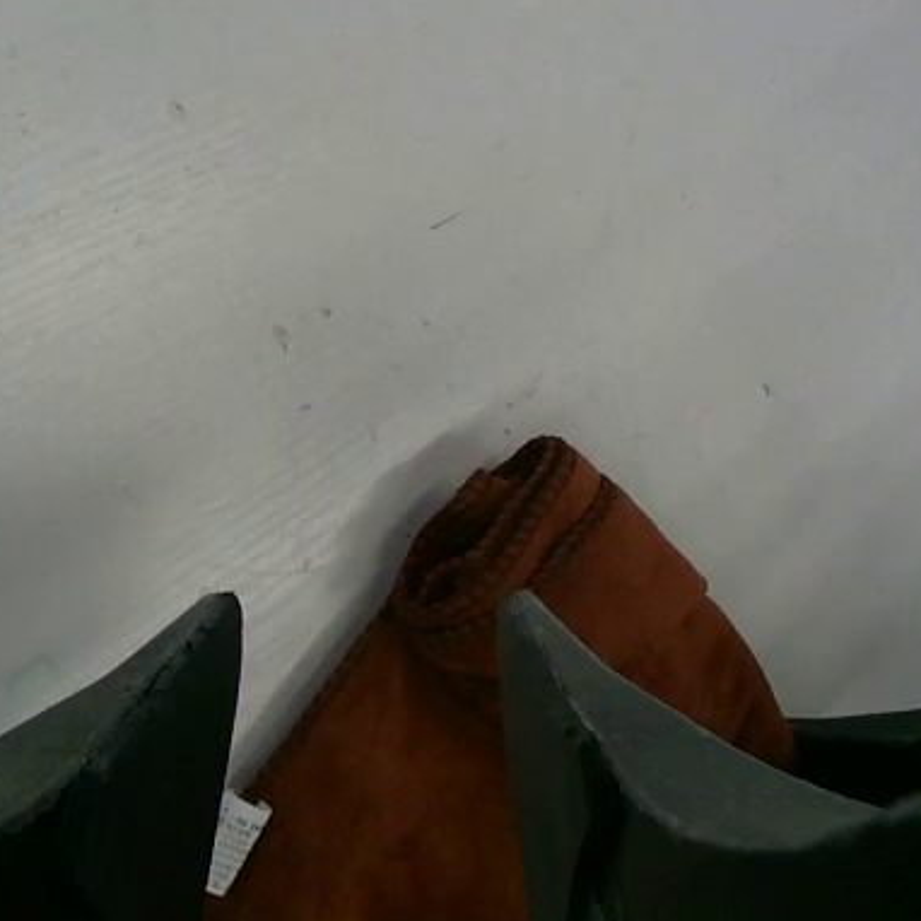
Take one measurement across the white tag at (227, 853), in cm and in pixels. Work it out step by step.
Actual span ≈ 2.4 cm
Edge pixels: (213, 892), (247, 804)
Apparent span = √((247 − 213)² + (892 − 804)²) = 94 px
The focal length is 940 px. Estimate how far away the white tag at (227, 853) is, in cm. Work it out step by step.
Depth = focal length × actual span ÷ apparent span = 940 × 2.4 ÷ 94 = 24.0 cm
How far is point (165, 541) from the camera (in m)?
0.243
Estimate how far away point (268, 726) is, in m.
0.256
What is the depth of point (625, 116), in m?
0.314
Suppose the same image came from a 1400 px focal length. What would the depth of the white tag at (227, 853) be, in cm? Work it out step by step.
Depth = focal length × actual span ÷ apparent span = 1400 × 2.4 ÷ 94 = 35.7 cm
